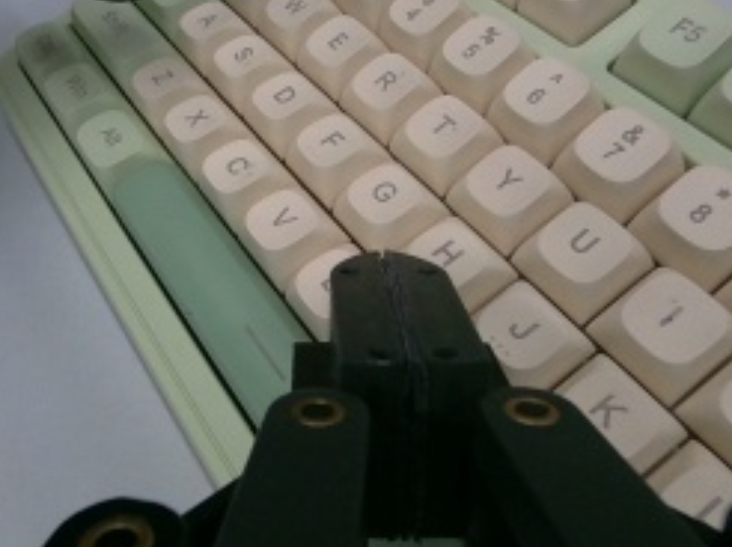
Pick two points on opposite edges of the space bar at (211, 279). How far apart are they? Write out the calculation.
True size ≈ 1.7 cm
Edge pixels: (176, 302), (246, 257)
Size in the image = √((246 − 176)² + (302 − 257)²) = 83 px
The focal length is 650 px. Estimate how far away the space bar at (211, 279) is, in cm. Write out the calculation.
Depth = focal length × true size / size in the image = 650 × 1.7 / 83 = 13.3 cm
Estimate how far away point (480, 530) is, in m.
0.068
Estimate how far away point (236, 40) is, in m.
0.162
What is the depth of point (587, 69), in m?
0.138
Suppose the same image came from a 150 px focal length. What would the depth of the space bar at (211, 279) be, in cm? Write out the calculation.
Depth = focal length × true size / size in the image = 150 × 1.7 / 83 = 3.1 cm
